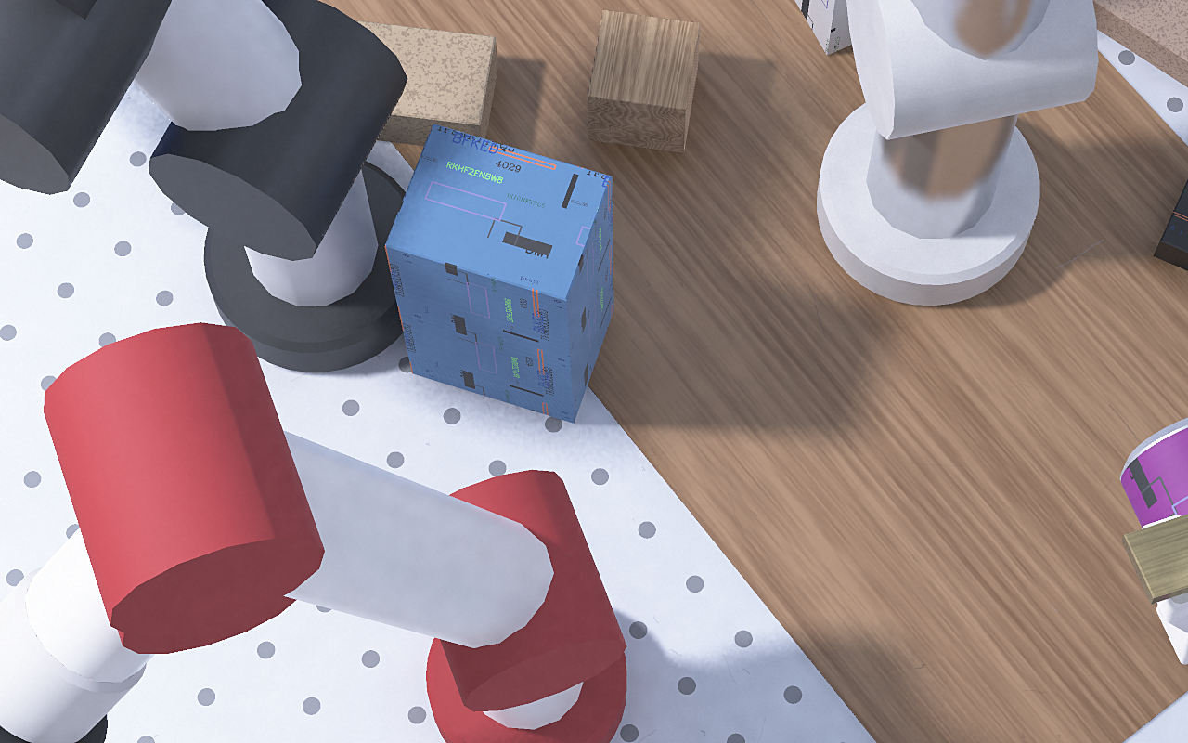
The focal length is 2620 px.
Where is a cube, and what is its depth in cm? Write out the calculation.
Location: (643, 81)
Edge pixels: (633, 145), (651, 17)
Size in pixels = sqrt((651 - 633)**2 + (145 - 17)**2) = 129 px
Physical size ~ 6.8 cm
Depth = focal length * physical size / size in pixels = 2620 * 6.8 / 129 = 138.1 cm
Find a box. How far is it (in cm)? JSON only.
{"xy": [504, 271], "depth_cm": 118.5}
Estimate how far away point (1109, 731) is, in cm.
127.0
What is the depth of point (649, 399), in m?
1.335
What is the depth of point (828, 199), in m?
1.337
